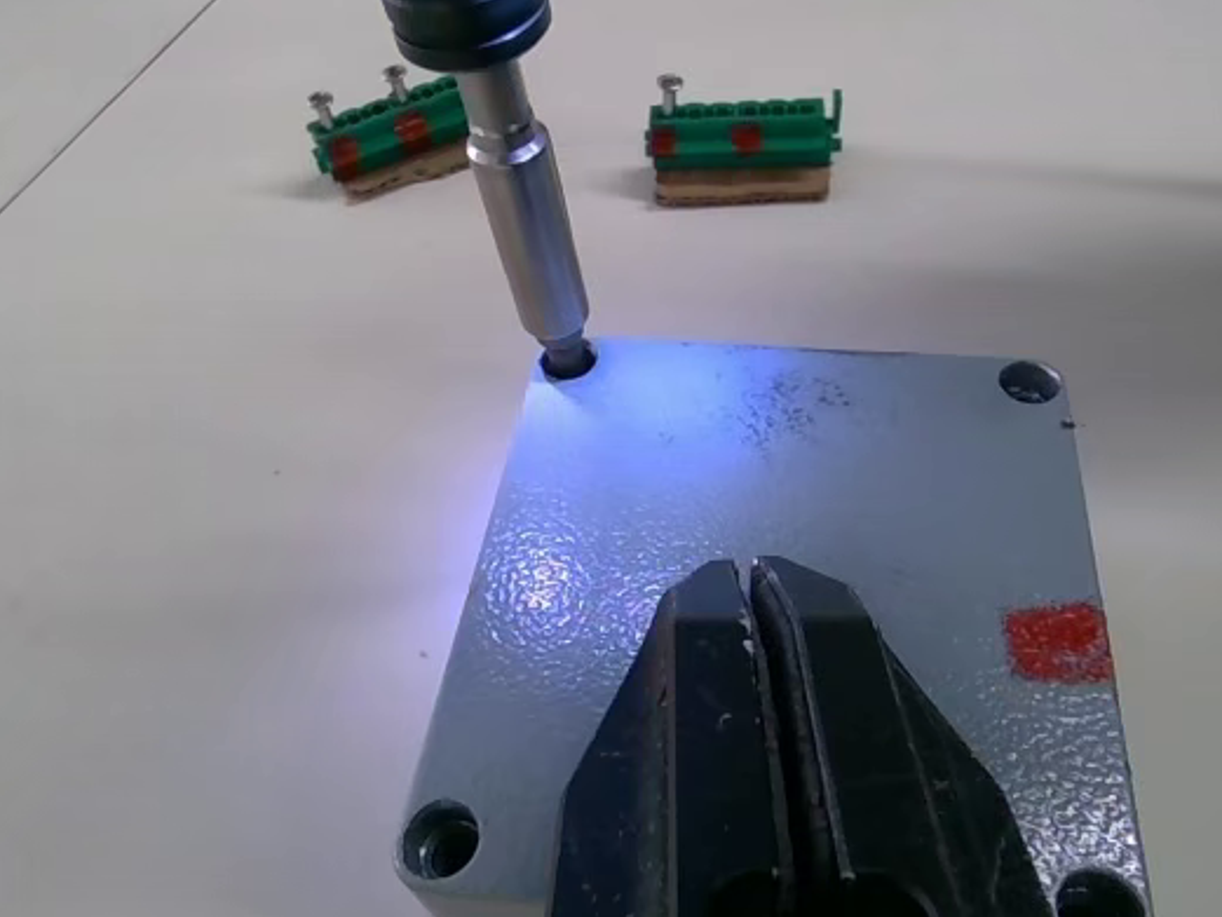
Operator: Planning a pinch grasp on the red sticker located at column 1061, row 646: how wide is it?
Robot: My estimate is 1.1 centimeters.
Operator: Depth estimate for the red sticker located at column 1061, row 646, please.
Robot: Somewhere near 10.1 centimeters.
